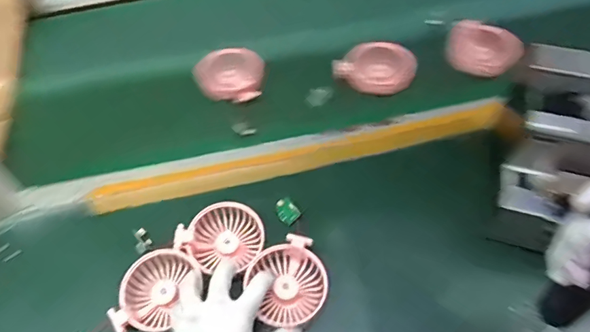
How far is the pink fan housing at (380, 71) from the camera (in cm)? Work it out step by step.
Opposite edges: (331, 68), (417, 68)
Actual size ≈ 12.9 cm
Apparent size = 417 − 331 = 86 px
Focal length ≈ 460 px
Distance = focal length × actual size / apparent size = 460 × 12.9 / 86 = 69.0 cm
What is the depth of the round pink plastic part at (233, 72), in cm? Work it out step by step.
Opposite edges: (192, 72), (265, 72)
Actual size ≈ 10.8 cm
Apparent size = 265 − 192 = 73 px
Distance = focal length × actual size / apparent size = 460 × 10.8 / 73 = 68.1 cm
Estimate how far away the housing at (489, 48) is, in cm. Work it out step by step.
Opposite edges: (444, 48), (524, 48)
Actual size ≈ 12.1 cm
Apparent size = 524 − 444 = 80 px
Distance = focal length × actual size / apparent size = 460 × 12.1 / 80 = 69.6 cm
